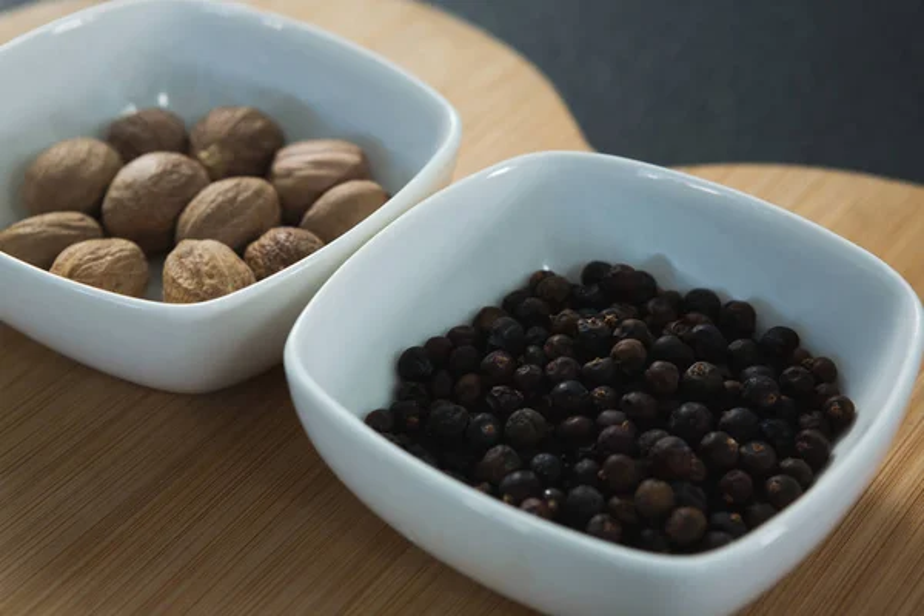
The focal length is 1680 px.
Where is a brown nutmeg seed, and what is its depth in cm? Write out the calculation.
Location: (151, 199)
Opposite edges: (117, 236), (188, 157)
Size in pixels = √((188 - 117)² + (236 - 157)²) = 106 px
Actual size ≈ 2.3 cm
Distance from the camera = focal length × actual size / size in pixels = 1680 × 2.3 / 106 = 36.5 cm
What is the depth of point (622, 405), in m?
0.311
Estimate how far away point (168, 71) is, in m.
0.410
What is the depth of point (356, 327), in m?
0.324
